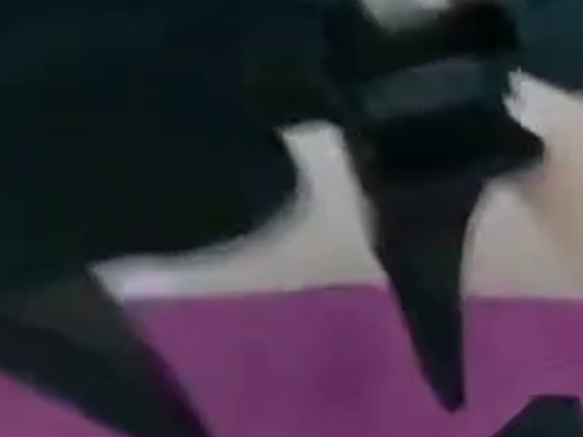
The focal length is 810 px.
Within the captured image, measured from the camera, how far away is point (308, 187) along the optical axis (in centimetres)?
22.0

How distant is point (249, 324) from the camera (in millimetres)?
203

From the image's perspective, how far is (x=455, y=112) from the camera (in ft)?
0.440

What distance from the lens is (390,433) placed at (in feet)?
0.591

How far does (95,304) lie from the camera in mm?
142

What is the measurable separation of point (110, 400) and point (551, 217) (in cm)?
11.4

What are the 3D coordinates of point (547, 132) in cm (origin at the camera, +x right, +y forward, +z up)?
(6.8, 20.9, 2.3)

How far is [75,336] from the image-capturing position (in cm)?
13.5

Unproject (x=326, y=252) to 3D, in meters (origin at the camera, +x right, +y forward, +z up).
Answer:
(0.009, 0.208, -0.009)

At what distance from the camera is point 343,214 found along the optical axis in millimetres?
213

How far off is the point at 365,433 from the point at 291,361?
26 millimetres

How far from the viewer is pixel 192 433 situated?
0.507 feet

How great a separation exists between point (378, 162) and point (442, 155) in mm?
12

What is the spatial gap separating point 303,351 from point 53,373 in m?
0.073

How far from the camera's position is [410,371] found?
0.186 metres

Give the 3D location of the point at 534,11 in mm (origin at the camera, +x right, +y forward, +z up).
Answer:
(37, 123, 32)
